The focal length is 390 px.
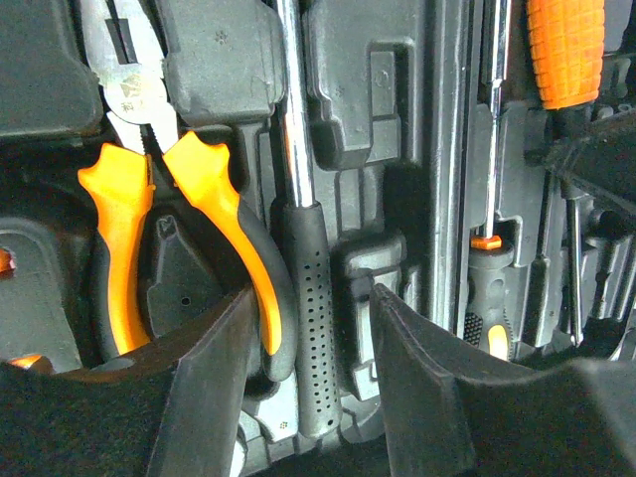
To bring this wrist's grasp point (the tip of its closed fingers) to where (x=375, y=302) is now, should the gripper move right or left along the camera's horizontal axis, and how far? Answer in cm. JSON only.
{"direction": "right", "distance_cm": 2.3}

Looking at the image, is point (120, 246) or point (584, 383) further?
point (120, 246)

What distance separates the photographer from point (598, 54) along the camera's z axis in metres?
0.159

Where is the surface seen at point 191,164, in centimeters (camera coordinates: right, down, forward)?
(-3.7, -2.3, 11.0)

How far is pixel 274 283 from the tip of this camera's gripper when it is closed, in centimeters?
2.4

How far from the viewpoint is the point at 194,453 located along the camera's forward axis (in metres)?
0.079

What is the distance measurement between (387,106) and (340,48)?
0.028 meters

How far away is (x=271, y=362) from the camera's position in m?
0.140

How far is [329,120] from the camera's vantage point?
0.125m

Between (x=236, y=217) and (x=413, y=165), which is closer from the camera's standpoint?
(x=236, y=217)

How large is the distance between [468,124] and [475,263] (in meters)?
0.061

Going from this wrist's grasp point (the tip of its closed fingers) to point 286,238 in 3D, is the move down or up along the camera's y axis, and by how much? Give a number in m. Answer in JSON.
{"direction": "up", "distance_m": 0.020}

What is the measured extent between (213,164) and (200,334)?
49 mm

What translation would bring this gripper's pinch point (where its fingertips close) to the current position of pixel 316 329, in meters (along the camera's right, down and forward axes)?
(0.002, 0.015, 0.001)

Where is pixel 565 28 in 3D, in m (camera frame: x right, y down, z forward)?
(0.098, -0.086, 0.153)

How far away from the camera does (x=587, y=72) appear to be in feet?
0.521

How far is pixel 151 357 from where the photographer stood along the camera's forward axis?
0.079 m

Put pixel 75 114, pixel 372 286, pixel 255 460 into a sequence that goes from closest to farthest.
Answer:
pixel 75 114 → pixel 372 286 → pixel 255 460

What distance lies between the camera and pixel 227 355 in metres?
0.106

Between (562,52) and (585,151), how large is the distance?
0.137 ft

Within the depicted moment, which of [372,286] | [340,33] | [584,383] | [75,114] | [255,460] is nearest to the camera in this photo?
[584,383]

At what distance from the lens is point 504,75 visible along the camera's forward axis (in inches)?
6.03

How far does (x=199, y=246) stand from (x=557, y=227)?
17.3 centimetres

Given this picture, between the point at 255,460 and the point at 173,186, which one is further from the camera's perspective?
the point at 255,460

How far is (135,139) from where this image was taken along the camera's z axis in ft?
0.347

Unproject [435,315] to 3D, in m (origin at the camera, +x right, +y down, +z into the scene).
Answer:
(0.046, 0.029, 0.156)

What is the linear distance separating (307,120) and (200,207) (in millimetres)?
45
